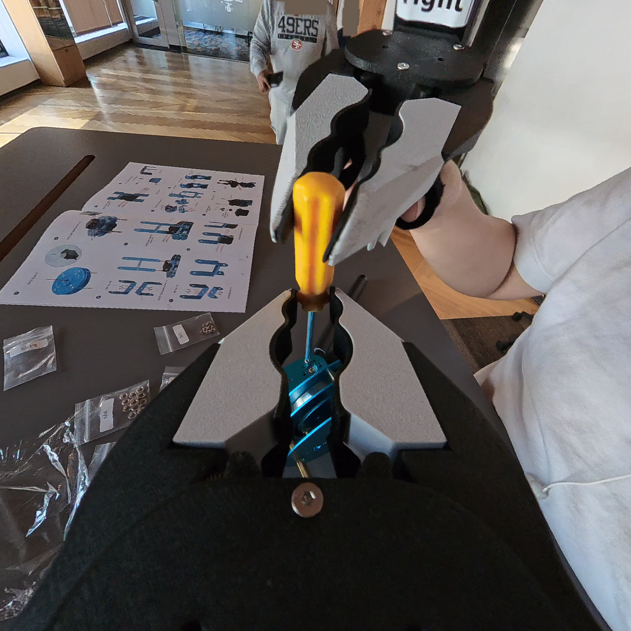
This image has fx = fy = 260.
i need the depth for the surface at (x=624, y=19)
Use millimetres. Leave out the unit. 1599
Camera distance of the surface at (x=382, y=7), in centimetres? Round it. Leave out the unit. 185
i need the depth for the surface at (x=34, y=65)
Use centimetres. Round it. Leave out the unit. 411
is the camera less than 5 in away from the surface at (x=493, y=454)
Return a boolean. true
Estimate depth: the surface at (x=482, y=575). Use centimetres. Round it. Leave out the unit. 4
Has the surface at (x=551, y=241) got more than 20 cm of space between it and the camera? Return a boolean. true
